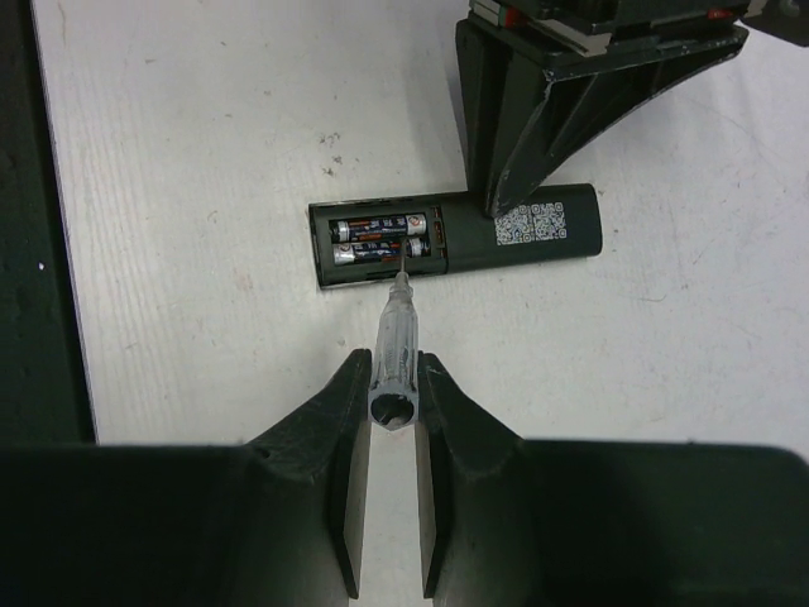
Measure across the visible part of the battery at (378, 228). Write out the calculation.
True span: about 4.6 cm
Opposite edges: (330, 233), (426, 224)
Apparent span = sqrt((426 - 330)^2 + (233 - 224)^2) = 96 px
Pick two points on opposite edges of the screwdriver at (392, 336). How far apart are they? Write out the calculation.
True span: about 1.1 cm
Opposite edges: (377, 336), (416, 336)
Apparent span = 416 - 377 = 39 px
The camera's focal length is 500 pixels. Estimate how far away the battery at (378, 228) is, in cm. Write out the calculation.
Depth = focal length * true span / apparent span = 500 * 4.6 / 96 = 24.0 cm
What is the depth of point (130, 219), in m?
0.213
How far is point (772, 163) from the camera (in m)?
0.323
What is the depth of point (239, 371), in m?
0.221
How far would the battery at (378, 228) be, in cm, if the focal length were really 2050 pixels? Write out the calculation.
Depth = focal length * true span / apparent span = 2050 * 4.6 / 96 = 98.2 cm
